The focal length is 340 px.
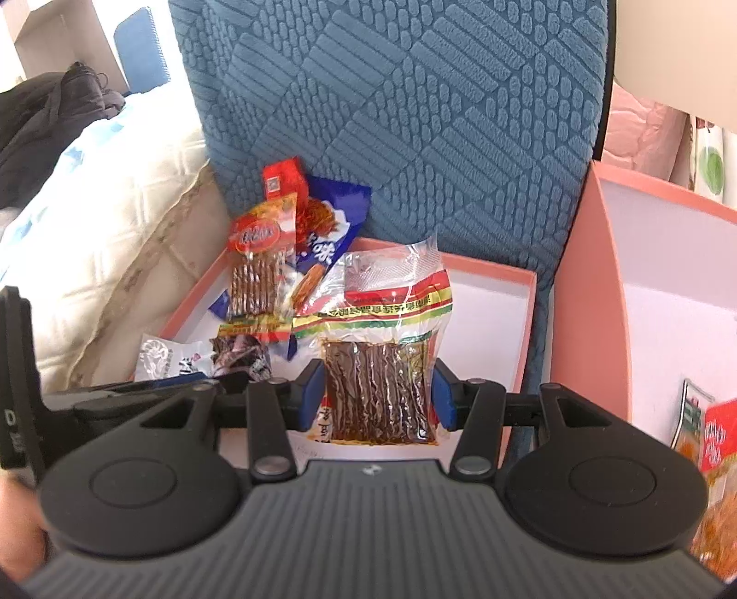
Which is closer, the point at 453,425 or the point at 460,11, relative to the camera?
the point at 453,425

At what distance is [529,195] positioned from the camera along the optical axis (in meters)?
0.25

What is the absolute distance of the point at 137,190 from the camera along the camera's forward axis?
0.25 metres

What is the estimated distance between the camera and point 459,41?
7.44 inches

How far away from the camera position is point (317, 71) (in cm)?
24.1

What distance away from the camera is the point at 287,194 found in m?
0.32

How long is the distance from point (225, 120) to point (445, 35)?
227 millimetres

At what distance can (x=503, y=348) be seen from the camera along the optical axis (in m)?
0.24

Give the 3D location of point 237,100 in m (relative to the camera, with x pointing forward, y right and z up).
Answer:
(0.283, -0.138, 0.185)

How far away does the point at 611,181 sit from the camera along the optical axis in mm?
201

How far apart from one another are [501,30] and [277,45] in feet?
0.60

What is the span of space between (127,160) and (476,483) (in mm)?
401

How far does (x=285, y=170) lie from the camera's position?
1.016ft

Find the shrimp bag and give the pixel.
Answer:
(166,360)

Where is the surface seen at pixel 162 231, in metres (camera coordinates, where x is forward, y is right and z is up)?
(0.264, -0.195, 0.050)

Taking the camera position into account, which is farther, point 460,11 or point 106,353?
point 106,353

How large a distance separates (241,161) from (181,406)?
0.31 metres

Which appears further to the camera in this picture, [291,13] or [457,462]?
[291,13]
